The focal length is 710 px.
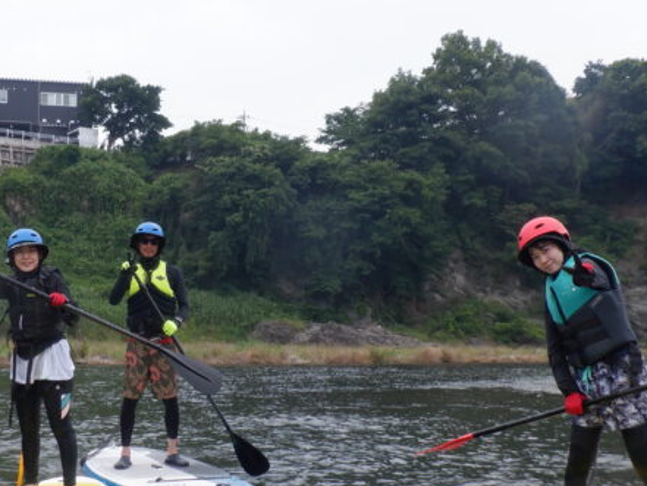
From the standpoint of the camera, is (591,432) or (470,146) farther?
(470,146)

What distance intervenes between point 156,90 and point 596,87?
36.6 m

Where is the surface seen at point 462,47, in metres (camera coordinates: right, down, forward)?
(10.76, -15.33, 59.48)

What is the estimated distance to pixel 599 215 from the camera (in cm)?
5953

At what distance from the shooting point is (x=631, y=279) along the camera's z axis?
55954mm

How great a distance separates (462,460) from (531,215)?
154 feet

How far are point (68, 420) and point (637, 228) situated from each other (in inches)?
2345

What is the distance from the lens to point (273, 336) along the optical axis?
127ft

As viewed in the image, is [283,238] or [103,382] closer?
[103,382]

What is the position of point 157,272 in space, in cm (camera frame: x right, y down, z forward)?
(-200, 35, 841)

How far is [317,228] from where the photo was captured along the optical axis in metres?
46.4

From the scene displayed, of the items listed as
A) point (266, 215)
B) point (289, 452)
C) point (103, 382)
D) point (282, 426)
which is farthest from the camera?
point (266, 215)

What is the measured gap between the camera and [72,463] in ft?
21.1

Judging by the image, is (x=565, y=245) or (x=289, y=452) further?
(x=289, y=452)

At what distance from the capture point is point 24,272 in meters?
6.68

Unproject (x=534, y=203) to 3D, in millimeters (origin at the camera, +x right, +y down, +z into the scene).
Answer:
(16097, -2954, 58166)

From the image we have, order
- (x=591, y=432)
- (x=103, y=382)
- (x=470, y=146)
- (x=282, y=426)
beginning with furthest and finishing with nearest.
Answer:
1. (x=470, y=146)
2. (x=103, y=382)
3. (x=282, y=426)
4. (x=591, y=432)

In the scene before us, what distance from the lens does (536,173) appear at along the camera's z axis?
59709 mm

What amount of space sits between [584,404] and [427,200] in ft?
147

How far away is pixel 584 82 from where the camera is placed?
222ft

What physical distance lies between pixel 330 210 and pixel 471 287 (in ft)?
46.3

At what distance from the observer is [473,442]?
41.8ft

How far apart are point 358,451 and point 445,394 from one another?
9020mm
